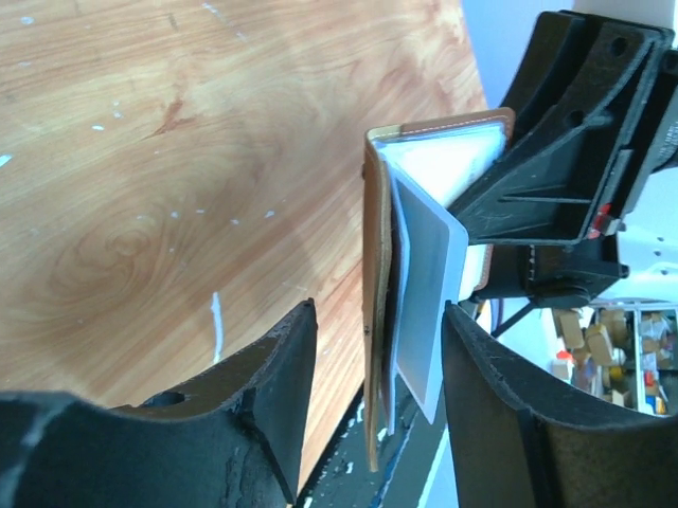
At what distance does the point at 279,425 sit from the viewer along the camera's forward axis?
3.61 inches

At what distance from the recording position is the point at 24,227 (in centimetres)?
16.7

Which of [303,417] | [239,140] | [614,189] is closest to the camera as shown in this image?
[303,417]

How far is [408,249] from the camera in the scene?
0.501ft

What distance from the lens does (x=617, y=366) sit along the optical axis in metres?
3.996

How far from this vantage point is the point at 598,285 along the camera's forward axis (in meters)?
0.396

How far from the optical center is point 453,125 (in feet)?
0.620

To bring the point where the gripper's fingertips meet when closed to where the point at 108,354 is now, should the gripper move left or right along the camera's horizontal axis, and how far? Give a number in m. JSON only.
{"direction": "left", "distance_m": 0.102}

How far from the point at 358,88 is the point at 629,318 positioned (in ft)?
15.782

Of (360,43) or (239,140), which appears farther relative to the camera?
(360,43)

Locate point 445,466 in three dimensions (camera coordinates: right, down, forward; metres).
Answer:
(0.097, 0.193, 0.405)

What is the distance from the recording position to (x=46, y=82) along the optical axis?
17.7cm

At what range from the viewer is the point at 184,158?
0.222 m

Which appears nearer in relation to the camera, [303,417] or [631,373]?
[303,417]

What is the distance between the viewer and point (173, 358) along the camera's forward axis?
20.7cm

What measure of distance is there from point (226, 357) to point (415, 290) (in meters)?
0.116

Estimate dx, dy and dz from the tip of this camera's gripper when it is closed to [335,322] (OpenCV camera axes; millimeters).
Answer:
(-15, 26, 153)

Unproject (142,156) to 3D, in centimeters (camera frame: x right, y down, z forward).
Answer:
(-8.3, -4.2, 20.5)

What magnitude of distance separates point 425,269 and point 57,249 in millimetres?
132

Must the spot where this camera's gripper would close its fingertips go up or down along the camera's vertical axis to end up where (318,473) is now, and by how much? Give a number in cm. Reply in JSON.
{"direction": "down", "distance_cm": 11.3}

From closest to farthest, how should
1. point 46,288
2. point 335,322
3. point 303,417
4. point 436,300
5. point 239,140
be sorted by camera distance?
1. point 303,417
2. point 436,300
3. point 46,288
4. point 239,140
5. point 335,322

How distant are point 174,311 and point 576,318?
4367 mm

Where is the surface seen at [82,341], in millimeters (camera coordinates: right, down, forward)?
(-94, 32, 178)

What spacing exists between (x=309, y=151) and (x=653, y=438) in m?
0.276

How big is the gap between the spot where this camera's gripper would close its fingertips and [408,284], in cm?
1.7

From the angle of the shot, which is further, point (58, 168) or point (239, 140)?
point (239, 140)

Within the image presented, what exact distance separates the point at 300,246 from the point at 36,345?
14.6cm
